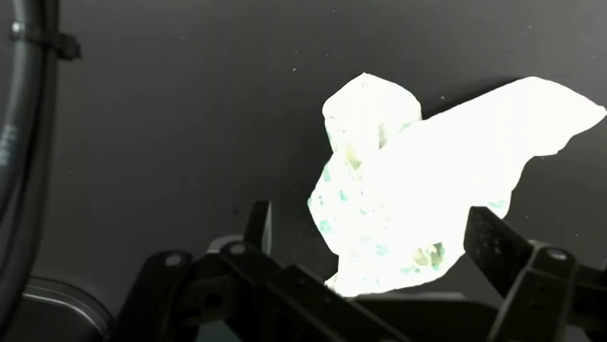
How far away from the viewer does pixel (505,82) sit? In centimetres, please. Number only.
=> 28.3
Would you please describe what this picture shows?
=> A crumpled, brightly lit white cloth lies on a dark surface between black gripper fingers, with dark cables at the left edge.
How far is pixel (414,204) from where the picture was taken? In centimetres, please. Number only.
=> 27.8
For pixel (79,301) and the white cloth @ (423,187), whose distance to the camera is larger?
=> pixel (79,301)
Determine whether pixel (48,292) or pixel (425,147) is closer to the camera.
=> pixel (425,147)
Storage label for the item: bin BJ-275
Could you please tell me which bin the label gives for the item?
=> The label gives bin BJ-275.
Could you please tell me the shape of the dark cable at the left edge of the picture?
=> Long, thin and gently curved
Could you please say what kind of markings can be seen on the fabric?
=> It has small green and yellowish printed patches.
